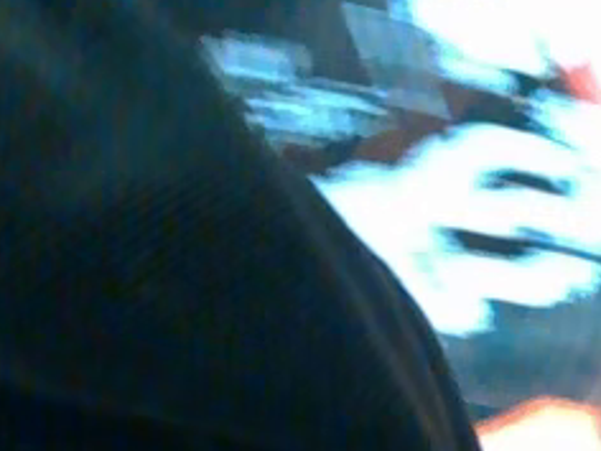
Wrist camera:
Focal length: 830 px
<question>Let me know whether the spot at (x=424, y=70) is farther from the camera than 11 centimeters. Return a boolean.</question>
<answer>true</answer>
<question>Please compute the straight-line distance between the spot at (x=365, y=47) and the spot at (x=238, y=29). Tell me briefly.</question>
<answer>About 3.8 centimeters apart.</answer>
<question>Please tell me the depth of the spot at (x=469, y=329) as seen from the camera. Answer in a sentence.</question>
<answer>The spot at (x=469, y=329) sits about 23.3 centimeters away.</answer>
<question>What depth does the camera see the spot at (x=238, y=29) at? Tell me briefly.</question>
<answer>Looks like 24.2 centimeters.</answer>
